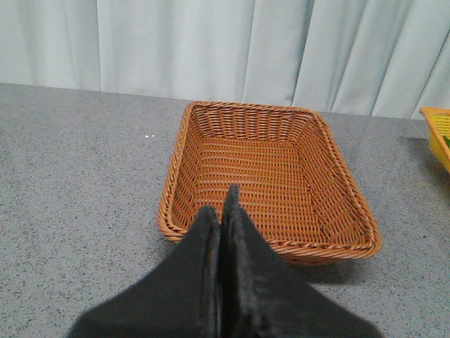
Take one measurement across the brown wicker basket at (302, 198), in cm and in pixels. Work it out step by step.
True size ≈ 24.9 cm
Edge pixels: (171, 162), (364, 198)
Apparent size = √((364 − 171)² + (198 − 162)²) = 196 px
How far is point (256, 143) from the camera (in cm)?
62.7
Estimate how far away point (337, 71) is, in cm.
75.3
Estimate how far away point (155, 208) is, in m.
0.476
